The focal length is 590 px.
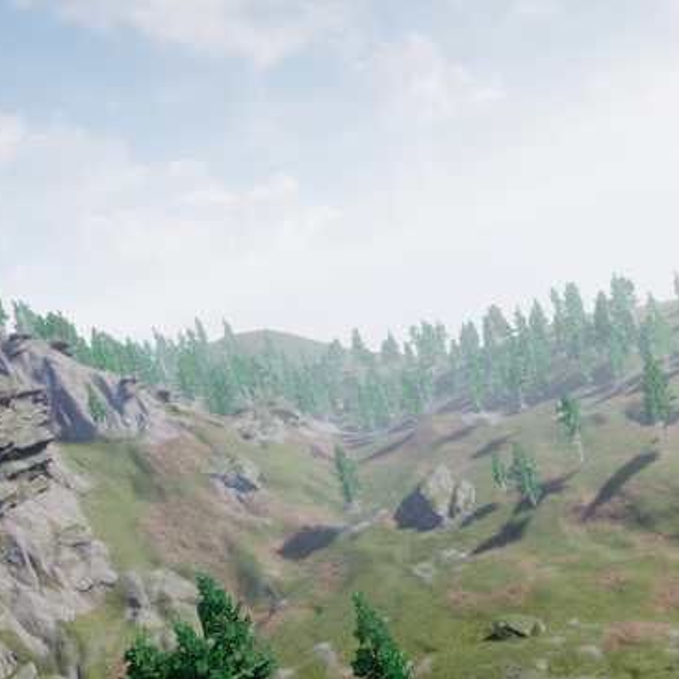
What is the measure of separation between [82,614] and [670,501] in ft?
244

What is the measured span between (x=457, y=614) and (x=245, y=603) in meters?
31.9

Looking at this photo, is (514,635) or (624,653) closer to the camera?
(624,653)

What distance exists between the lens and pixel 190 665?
34.6 meters

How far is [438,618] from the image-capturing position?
198 ft

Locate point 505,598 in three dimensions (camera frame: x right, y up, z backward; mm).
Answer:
(18071, -28039, -60218)

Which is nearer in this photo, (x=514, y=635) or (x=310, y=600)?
(x=514, y=635)

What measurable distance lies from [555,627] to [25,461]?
6930 cm

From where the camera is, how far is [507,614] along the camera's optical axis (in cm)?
5714

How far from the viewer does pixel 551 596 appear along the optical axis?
57.3m

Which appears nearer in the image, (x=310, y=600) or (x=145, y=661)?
(x=145, y=661)

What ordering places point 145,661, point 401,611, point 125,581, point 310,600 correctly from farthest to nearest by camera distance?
point 125,581 → point 310,600 → point 401,611 → point 145,661

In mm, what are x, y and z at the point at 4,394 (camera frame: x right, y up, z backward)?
(-43567, -7854, -83675)

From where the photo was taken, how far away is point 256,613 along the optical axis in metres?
77.6

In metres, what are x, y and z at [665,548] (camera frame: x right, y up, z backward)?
(38.62, -24.81, -64.50)

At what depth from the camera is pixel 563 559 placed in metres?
66.7

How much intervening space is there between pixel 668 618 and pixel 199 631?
52.9 metres

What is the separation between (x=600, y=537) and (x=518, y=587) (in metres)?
17.3

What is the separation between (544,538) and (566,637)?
86.9 ft

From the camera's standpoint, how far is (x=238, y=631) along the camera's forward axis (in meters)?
39.2

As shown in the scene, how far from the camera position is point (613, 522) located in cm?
7364

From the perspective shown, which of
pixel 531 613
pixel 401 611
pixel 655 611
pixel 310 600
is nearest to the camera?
pixel 655 611

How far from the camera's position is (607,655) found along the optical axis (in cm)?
4310
